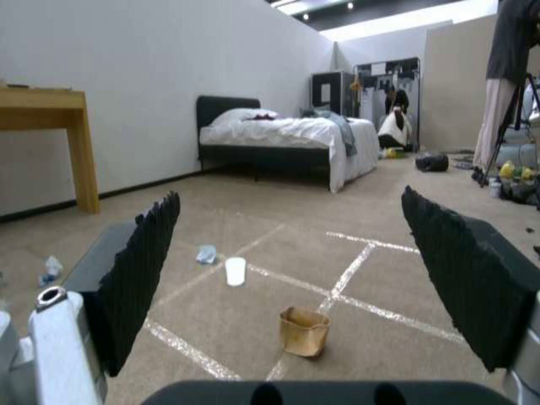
Q: Tell me the distance between the camera and the point at (203, 132). (in feet)
A: 12.7 feet
Q: I'm trying to tell which is farther from the camera, the point at (201, 212) or the point at (188, 116).
A: the point at (188, 116)
Q: Depth-wise, which is further back, the point at (401, 137) or the point at (197, 154)?
A: the point at (401, 137)
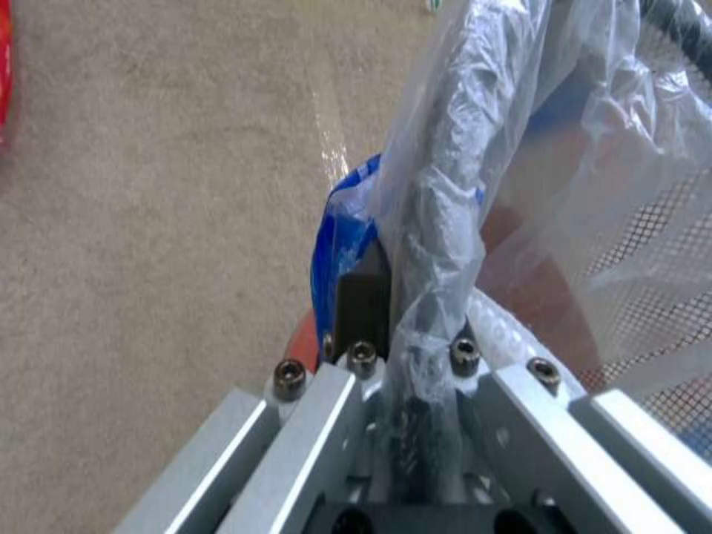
Q: Tell me the distance between the camera and the point at (81, 86). (in feet)
A: 1.4 feet
Q: I'm trying to tell which is farther from the camera, the point at (124, 416) or the point at (311, 87).
A: the point at (311, 87)
Q: Depth-wise, which is further back, the point at (119, 429) or the point at (150, 132)?
A: the point at (150, 132)
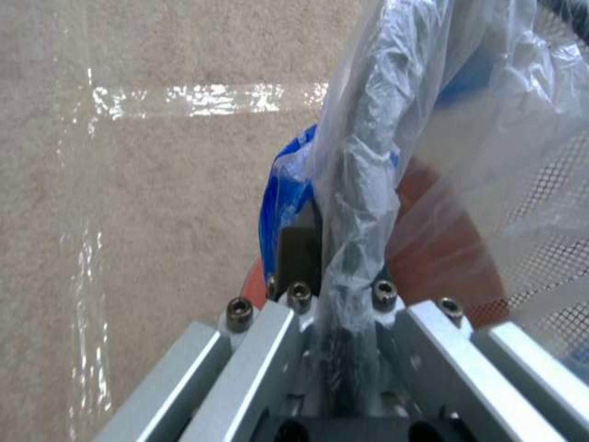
Q: Tell me the distance between the camera and the point at (226, 151). (in feet)
A: 1.5 feet
Q: I'm trying to tell which is farther from the camera, the point at (35, 311) or the point at (94, 186).
A: the point at (94, 186)
Q: Depth-wise, which is further back, the point at (210, 192) or the point at (532, 371)?
A: the point at (210, 192)
